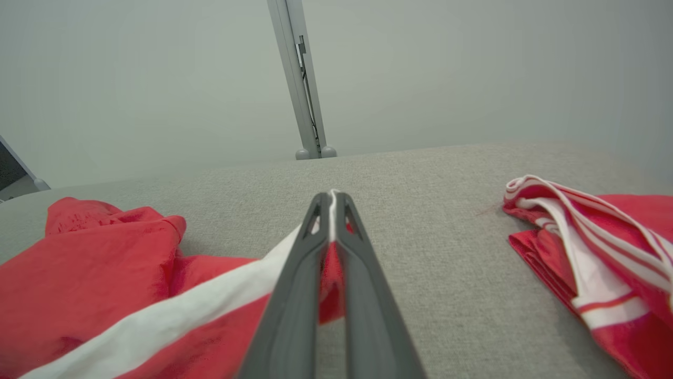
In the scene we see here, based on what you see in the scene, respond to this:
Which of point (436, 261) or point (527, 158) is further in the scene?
point (527, 158)

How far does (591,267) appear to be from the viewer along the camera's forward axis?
14.4cm

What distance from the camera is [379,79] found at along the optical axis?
56.2cm

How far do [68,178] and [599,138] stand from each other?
60.66 inches

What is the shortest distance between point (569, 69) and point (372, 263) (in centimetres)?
68.6

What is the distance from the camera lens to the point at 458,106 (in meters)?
0.573

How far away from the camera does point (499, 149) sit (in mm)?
335

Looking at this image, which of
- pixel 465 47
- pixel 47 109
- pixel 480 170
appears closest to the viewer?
pixel 480 170

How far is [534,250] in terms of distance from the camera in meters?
0.175

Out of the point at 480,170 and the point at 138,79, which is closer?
the point at 480,170

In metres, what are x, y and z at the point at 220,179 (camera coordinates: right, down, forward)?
(-0.163, -0.009, 0.365)

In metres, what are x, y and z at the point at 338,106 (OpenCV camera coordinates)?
(0.009, -0.187, 0.607)

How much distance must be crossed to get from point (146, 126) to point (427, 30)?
734mm

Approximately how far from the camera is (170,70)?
59.7 centimetres

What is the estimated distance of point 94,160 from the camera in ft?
2.531

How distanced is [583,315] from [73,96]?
102.9cm

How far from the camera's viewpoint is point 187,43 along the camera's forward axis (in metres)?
0.560

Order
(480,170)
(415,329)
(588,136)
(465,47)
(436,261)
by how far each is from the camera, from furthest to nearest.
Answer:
(588,136)
(465,47)
(480,170)
(436,261)
(415,329)

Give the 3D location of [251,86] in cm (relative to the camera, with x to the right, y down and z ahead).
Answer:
(-19.6, -23.4, 60.0)

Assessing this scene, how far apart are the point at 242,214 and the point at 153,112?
0.581 metres

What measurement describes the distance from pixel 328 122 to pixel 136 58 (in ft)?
1.555

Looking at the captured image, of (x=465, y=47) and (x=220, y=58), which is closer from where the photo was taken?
(x=465, y=47)

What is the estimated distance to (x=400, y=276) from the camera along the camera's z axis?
0.185m
